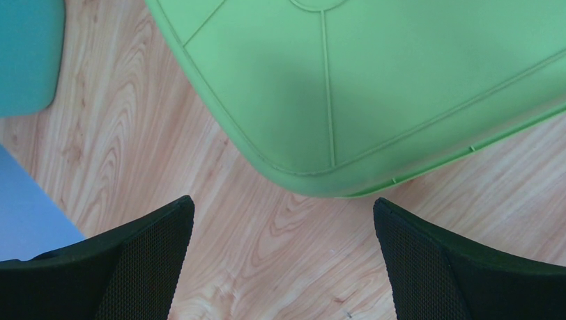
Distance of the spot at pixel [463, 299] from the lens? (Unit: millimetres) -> Approx. 73 mm.
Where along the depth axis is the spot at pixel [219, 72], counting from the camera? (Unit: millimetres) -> Approx. 160 mm.
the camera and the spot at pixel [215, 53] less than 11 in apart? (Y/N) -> Y.
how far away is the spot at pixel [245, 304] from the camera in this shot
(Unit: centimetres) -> Approx. 30.3 cm.
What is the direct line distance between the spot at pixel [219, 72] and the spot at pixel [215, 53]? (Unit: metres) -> Approx. 0.009 m.
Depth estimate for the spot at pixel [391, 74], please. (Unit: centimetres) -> Approx. 12.6 cm.
